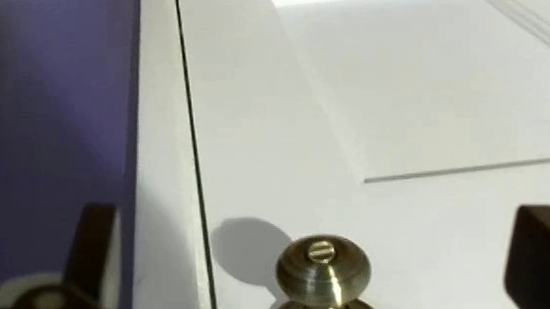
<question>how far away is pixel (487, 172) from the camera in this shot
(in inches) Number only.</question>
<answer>23.0</answer>
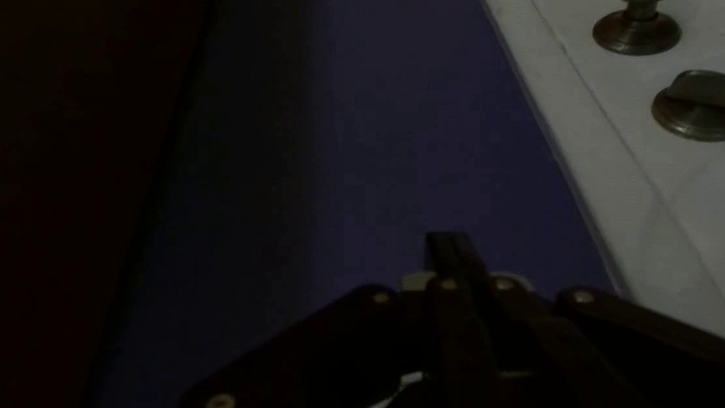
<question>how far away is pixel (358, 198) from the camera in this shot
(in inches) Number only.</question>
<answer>13.6</answer>
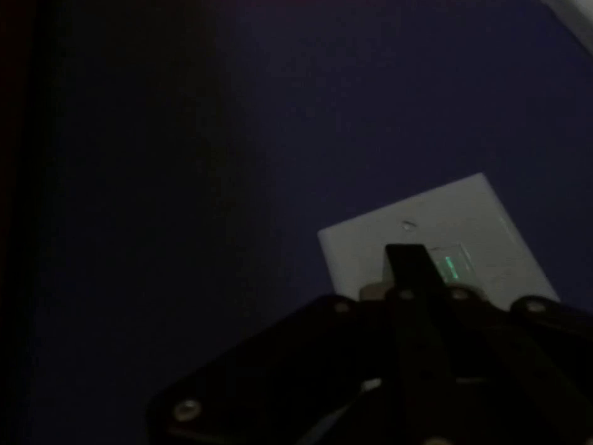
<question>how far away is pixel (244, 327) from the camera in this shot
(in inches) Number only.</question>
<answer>8.1</answer>
